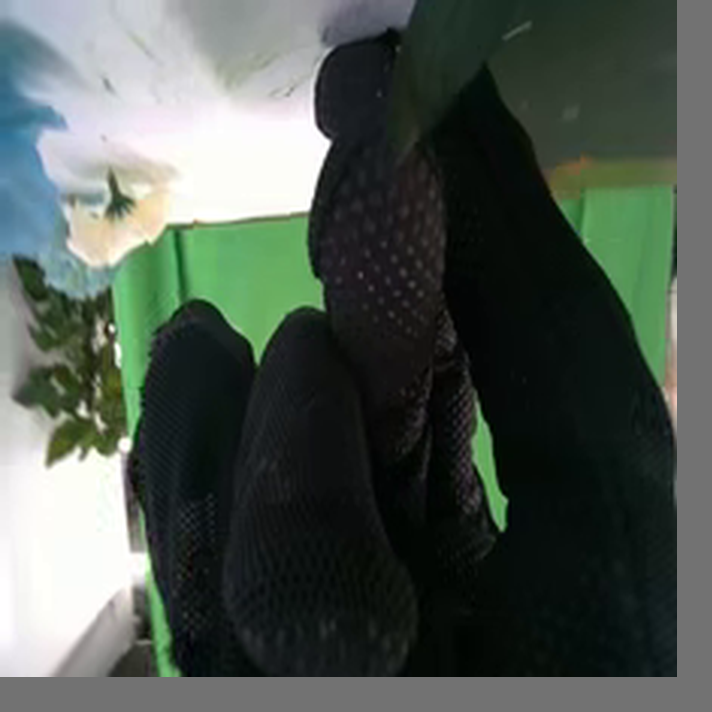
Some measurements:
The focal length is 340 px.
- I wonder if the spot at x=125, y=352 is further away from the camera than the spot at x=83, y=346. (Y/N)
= N
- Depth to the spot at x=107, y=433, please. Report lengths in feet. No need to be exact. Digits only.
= 9
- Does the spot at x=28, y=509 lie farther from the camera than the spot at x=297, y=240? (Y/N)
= Y
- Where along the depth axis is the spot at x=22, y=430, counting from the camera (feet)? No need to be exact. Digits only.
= 8
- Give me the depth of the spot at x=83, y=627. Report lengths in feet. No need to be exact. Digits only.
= 9
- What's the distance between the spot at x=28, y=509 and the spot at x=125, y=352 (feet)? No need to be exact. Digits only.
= 6
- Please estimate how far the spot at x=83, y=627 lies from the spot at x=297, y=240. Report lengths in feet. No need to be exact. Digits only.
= 10
